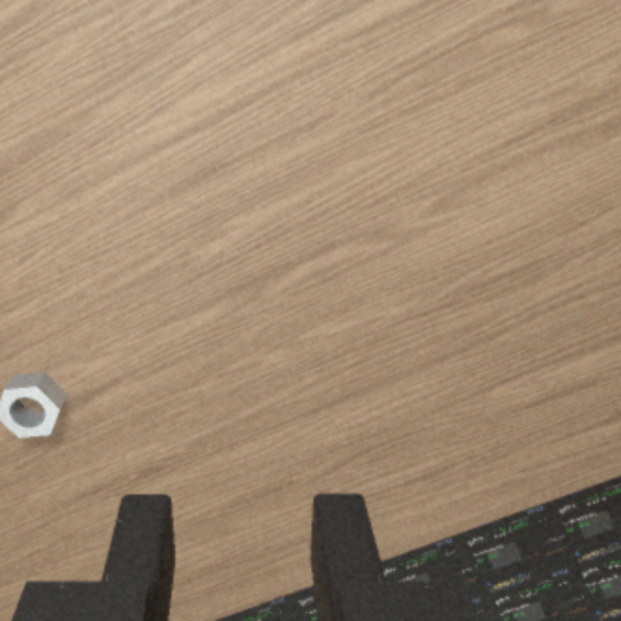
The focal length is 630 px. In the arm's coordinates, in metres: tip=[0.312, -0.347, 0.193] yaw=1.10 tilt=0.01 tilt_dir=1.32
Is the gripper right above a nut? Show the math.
Nut: pixel (27, 416)
Going straight down, the gripper lands at: (235, 207)
Gap right in the picture ≈ -0.147 m
Gap up in the picture ≈ -0.146 m
Picture right, in the arm's axes = (cos(yaw), sin(yaw)) = (cos(1.10), sin(1.10)) = (0.454, 0.891)
Picture up, in the arm's axes = (-sin(yaw), cos(yaw)) = (-0.891, 0.454)
Move = gap right × picture right + gap up × picture up = -0.147 × (0.454, 0.891) + (-0.146) × (-0.891, 0.454) = (0.063, -0.197) m
Target = tip + move = (0.312, -0.347) + (0.063, -0.197) = (0.375, -0.544) m
Distance to move = √(0.063² + (-0.197)²) = 0.207 m
Lined up (within 0.02 m)? 0.207 ≥ 0.02, so no
